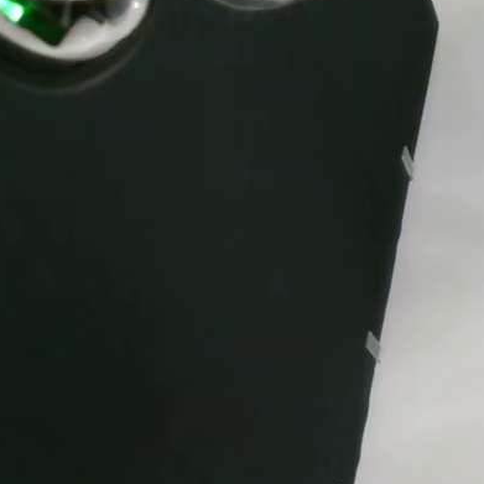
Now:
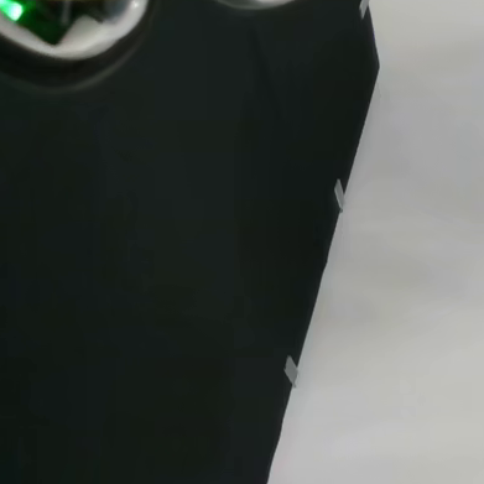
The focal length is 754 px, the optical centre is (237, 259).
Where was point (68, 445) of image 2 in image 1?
[149, 433]
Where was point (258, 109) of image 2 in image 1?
[311, 82]
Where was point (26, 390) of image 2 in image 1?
[102, 382]
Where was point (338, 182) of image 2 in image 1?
[405, 149]
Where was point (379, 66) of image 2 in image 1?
[438, 25]
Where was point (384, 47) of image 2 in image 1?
[441, 5]
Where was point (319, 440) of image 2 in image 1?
[409, 414]
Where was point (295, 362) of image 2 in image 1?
[376, 337]
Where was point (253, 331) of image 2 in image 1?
[328, 308]
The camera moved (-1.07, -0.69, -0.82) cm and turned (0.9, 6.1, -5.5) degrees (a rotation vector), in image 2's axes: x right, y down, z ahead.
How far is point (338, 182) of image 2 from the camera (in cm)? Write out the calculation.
In image 1: (405, 149)
Lens distortion: small
Without the rotation = (405, 149) rotated by (-0.9, -6.1, 5.5) degrees = (331, 175)
Disparity in x = 331 − 338 = -7 px, too small to triangulate
Depth by eye ≈ 94.9 cm
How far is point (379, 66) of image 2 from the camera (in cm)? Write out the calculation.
In image 1: (438, 25)
Lens distortion: small
Without the rotation = (438, 25) rotated by (-0.9, -6.1, 5.5) degrees = (374, 59)
Disparity in y = 59 − 66 = -7 px, too small to triangulate
Depth by eye ≈ 106.8 cm
